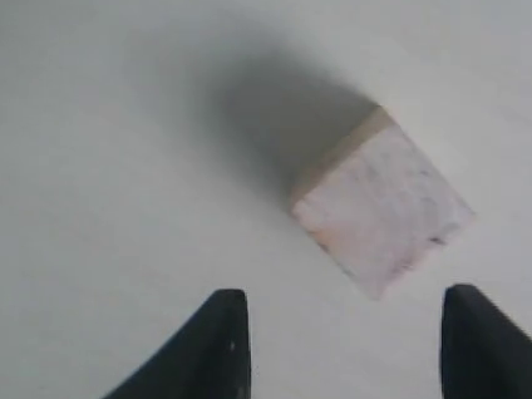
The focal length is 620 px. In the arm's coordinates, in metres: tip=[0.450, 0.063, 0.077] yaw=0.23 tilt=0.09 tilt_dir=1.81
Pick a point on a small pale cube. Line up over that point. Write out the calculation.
Small pale cube: at (374, 203)
Going straight down, the gripper lands at: (341, 230)
Gap right in the picture: about 0.009 m
Gap up in the picture: about 0.008 m
Picture right, in the arm's axes = (cos(yaw), sin(yaw)) = (cos(0.23), sin(0.23)) = (0.974, 0.228)
Picture up, in the arm's axes = (-sin(yaw), cos(yaw)) = (-0.228, 0.974)
Move = gap right * picture right + gap up * picture up = 0.009 * (0.974, 0.228) + 0.008 * (-0.228, 0.974) = (0.007, 0.010) m
New position = tip + move = (0.450, 0.063) + (0.007, 0.010) = (0.457, 0.073) m
Length of the move = sqrt(0.007^2 + 0.010^2) = 0.012 m
Lined up already (within 0.02 m)? 0.012 < 0.02, so yes
